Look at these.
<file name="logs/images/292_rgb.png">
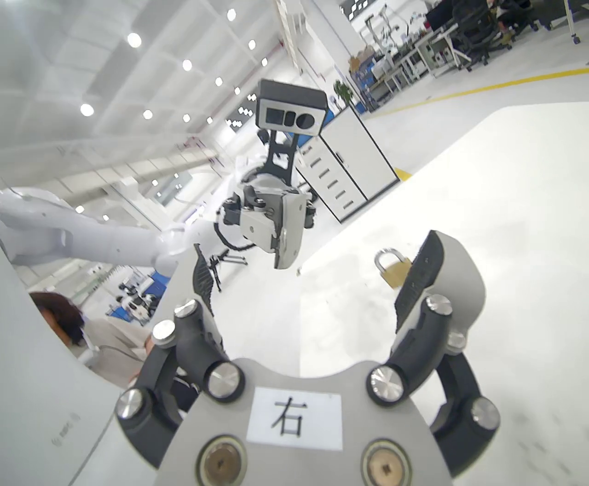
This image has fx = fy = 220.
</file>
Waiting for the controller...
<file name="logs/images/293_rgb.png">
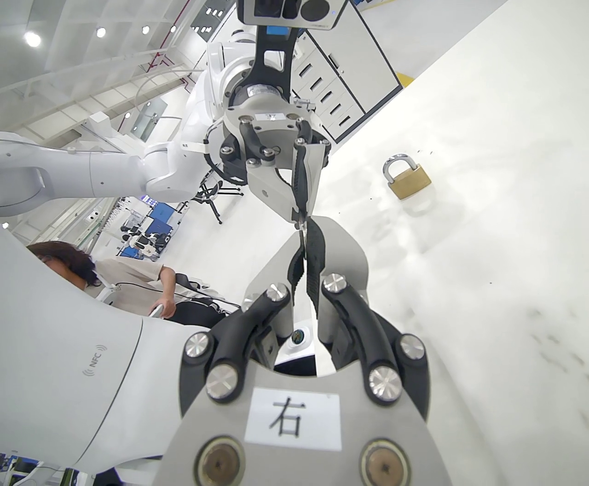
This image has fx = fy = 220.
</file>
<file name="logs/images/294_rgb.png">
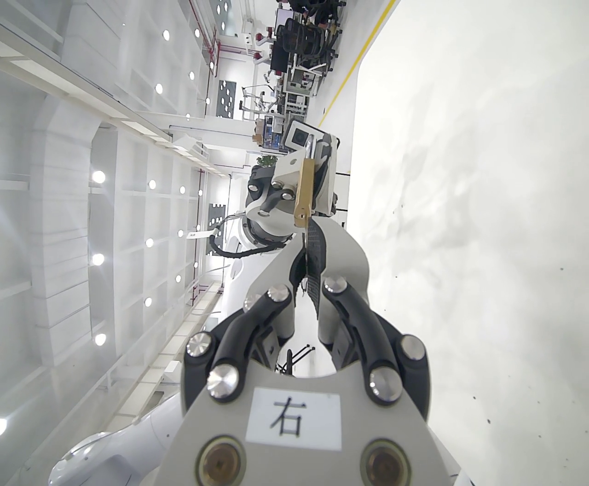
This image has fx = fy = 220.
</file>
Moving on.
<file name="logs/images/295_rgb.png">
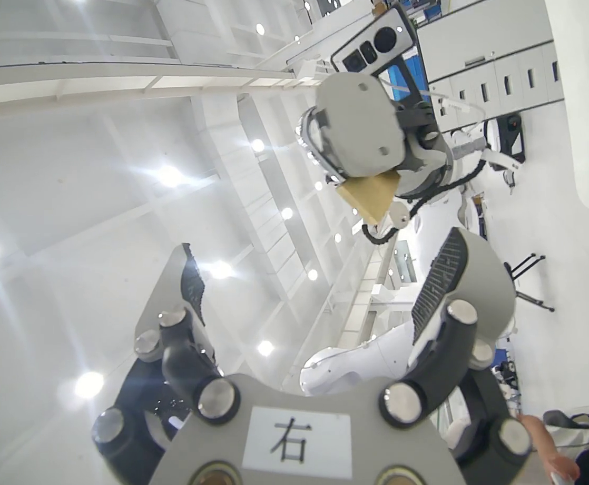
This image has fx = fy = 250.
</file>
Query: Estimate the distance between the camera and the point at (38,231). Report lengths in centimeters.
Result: approx. 225.7 centimetres
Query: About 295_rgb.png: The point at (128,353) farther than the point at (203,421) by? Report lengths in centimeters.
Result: approx. 272.3 centimetres
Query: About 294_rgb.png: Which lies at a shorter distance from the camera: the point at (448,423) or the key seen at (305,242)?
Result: the key seen at (305,242)
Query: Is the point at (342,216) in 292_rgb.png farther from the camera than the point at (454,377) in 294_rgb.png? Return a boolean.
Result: true
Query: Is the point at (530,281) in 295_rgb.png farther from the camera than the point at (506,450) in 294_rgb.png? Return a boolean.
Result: true
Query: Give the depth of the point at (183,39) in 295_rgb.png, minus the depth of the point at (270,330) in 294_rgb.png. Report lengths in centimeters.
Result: 355.2 centimetres
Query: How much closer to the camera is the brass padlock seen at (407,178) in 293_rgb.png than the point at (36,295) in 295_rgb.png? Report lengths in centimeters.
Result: 192.9 centimetres
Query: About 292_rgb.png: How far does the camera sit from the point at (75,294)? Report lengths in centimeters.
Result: approx. 533.7 centimetres
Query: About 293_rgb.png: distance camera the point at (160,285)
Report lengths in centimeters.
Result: approx. 114.0 centimetres
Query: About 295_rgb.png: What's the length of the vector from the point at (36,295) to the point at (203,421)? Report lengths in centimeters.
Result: approx. 319.3 centimetres
